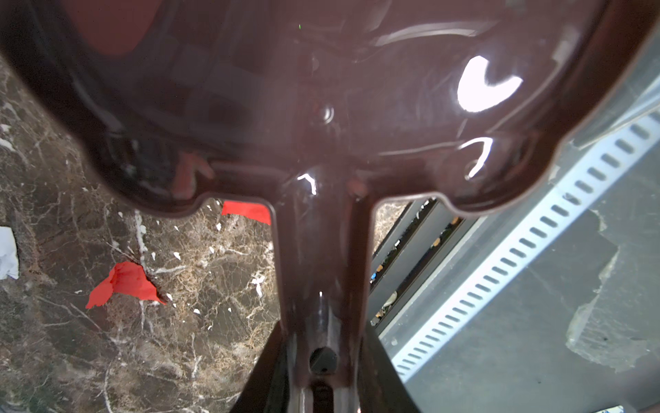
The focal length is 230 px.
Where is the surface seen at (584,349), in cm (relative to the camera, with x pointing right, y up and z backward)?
(28.5, -15.2, -25.2)

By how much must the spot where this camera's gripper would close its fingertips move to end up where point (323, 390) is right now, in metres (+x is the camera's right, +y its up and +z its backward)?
(0.001, 0.004, 0.033)

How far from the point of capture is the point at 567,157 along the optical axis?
17.0 centimetres

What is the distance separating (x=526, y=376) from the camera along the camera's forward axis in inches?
10.84

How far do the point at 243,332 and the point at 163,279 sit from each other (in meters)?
0.100

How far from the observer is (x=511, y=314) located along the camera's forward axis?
23.6 centimetres

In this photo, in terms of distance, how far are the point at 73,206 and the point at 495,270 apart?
1.260 feet

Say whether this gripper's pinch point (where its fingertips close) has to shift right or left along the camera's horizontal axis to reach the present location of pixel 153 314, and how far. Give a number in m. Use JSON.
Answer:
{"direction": "left", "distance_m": 0.187}

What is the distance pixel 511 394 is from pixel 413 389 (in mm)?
122

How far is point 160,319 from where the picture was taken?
0.846ft

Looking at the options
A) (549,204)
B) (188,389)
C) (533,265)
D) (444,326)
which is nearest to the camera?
(549,204)

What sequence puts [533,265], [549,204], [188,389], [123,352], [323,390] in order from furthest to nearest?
[188,389]
[123,352]
[533,265]
[549,204]
[323,390]

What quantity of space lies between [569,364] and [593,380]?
0.154 ft

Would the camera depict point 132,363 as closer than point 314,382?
No

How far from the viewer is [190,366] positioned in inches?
11.48

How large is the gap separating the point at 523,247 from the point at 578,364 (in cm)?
18.7

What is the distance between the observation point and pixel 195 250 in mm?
218

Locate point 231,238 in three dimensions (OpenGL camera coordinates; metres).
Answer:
(-0.083, -0.033, -0.211)

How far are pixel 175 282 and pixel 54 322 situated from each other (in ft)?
0.554

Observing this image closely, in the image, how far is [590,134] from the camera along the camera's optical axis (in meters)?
0.163

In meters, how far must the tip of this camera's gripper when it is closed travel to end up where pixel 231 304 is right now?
0.187

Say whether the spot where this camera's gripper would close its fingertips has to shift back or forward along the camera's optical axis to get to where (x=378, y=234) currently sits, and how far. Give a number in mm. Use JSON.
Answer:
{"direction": "forward", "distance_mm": 112}

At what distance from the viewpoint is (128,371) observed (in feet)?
0.980

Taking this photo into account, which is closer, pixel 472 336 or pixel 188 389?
pixel 472 336

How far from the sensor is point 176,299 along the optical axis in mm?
245

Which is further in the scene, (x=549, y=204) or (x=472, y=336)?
(x=472, y=336)

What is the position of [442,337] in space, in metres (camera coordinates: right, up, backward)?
(0.130, -0.141, -0.253)
